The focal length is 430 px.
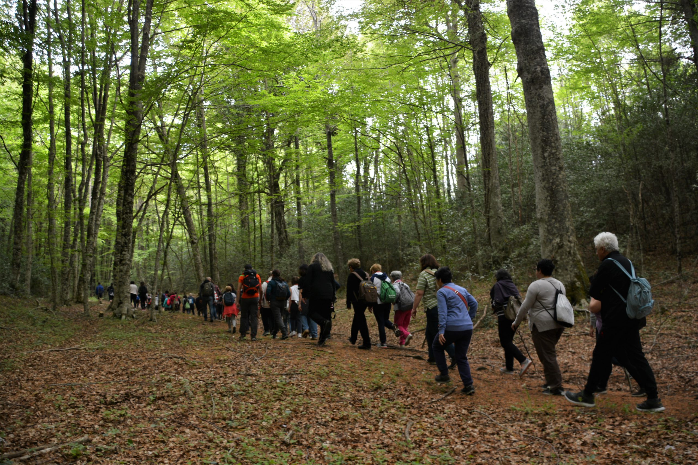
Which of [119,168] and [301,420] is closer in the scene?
[301,420]

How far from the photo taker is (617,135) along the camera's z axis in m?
14.0

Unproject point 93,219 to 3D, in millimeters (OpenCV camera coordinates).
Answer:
(-7816, -388, 13070)

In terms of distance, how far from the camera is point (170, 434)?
13.5 ft

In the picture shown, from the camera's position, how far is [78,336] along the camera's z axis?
9477mm

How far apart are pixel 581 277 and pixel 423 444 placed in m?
6.24

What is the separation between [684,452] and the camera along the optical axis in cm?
338

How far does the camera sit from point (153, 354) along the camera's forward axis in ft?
25.2

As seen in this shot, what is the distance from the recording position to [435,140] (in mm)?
17203

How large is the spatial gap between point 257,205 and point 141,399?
2115cm

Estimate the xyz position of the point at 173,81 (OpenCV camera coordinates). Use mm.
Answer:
(-4692, -4037, 11383)

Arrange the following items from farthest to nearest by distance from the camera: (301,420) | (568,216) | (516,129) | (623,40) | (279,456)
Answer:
1. (516,129)
2. (623,40)
3. (568,216)
4. (301,420)
5. (279,456)

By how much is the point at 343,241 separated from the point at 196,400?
62.4 feet

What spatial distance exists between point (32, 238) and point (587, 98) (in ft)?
82.9

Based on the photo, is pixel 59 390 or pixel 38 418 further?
pixel 59 390

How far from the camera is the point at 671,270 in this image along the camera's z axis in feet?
38.8

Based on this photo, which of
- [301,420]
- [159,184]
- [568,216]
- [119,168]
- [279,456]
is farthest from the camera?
[159,184]

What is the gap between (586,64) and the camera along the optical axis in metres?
14.8

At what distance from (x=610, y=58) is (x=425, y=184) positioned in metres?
9.20

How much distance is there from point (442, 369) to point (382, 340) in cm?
283

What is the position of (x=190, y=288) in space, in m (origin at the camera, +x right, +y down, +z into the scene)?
(-11.97, 4.25, 32.25)

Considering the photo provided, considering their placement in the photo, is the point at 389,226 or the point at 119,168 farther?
the point at 389,226

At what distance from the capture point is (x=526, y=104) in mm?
9266
